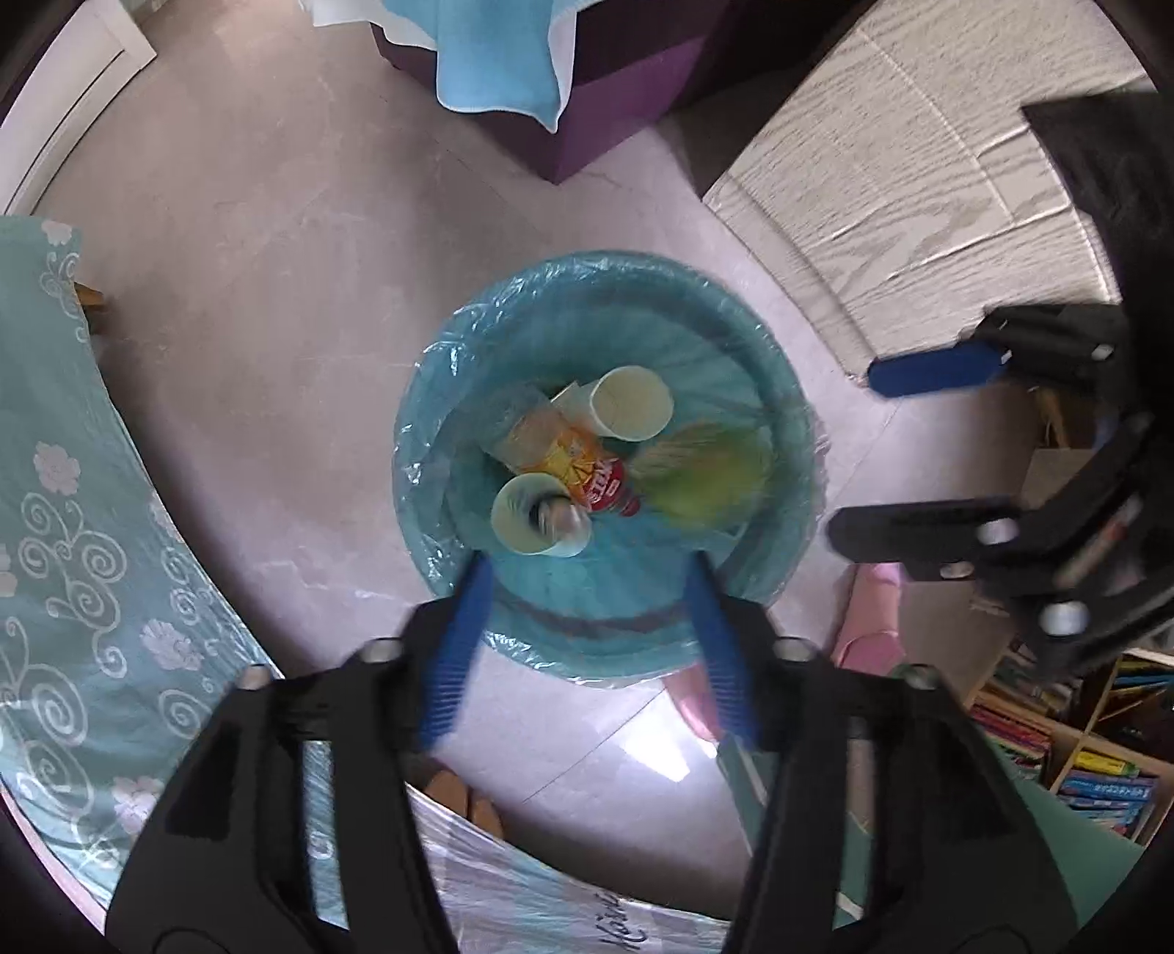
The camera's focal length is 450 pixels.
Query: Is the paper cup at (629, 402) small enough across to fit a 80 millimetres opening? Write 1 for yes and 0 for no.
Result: 1
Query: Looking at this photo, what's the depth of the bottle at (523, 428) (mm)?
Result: The depth of the bottle at (523, 428) is 367 millimetres.
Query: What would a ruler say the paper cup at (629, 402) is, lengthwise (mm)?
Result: The true length of the paper cup at (629, 402), not its pixel size, is 86 millimetres.
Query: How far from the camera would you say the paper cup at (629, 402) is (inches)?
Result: Seen from the camera, the paper cup at (629, 402) lies at a depth of 15.3 inches.
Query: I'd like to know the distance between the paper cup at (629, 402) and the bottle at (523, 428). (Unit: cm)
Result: Measured in 3D, the distance from the paper cup at (629, 402) to the bottle at (523, 428) is 9.5 centimetres.
